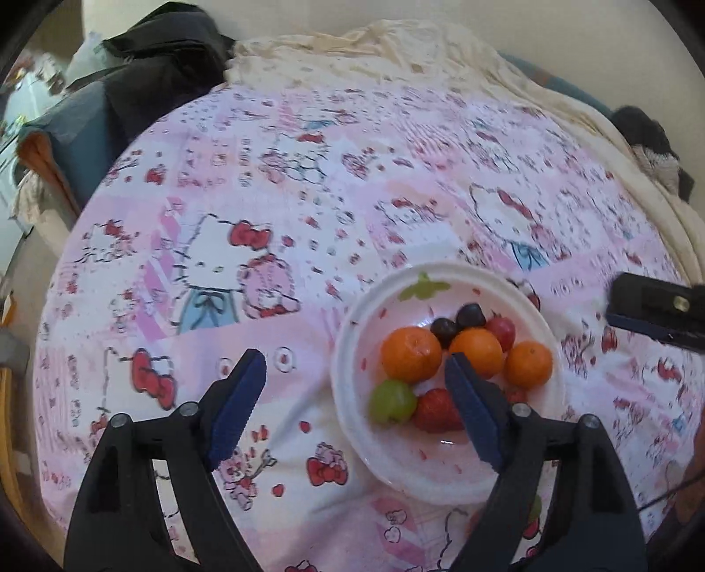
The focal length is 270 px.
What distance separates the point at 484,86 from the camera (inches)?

29.1

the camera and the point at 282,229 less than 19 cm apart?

No

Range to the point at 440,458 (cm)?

15.8

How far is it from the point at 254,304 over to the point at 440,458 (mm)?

179

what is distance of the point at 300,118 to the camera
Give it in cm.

41.3

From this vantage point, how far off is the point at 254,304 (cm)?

19.3

